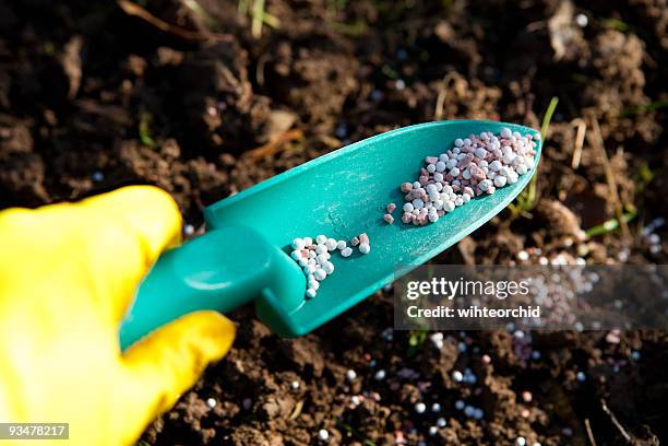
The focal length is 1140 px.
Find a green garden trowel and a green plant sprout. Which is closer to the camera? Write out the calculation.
Green garden trowel: at (313, 212), depth: about 53.3 cm
Green plant sprout: at (531, 190), depth: about 59.1 cm
Depths: 53.3 < 59.1
Answer: green garden trowel
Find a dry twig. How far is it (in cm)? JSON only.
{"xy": [609, 177], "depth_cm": 62.0}
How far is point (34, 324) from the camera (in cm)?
45.6
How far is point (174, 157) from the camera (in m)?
0.599
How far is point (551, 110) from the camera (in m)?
0.614
